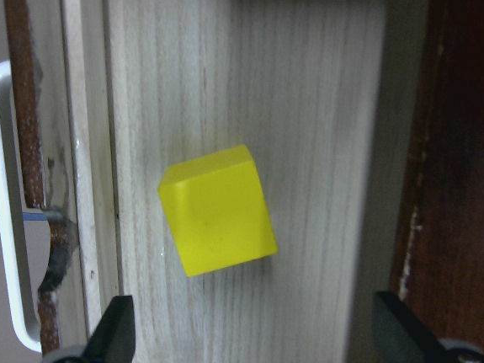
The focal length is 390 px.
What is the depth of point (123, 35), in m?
0.220
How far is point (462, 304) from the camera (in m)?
0.167
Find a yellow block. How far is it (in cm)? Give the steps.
Location: (211, 194)
Opposite edges: (169, 225), (263, 197)
Apparent size = √((263 − 169)² + (225 − 197)²) = 98 px
Physical size ≈ 4.9 cm
Distance from the camera = focal length × physical size ÷ apparent size = 390 × 4.9 ÷ 98 = 19.5 cm
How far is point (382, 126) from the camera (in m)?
0.237
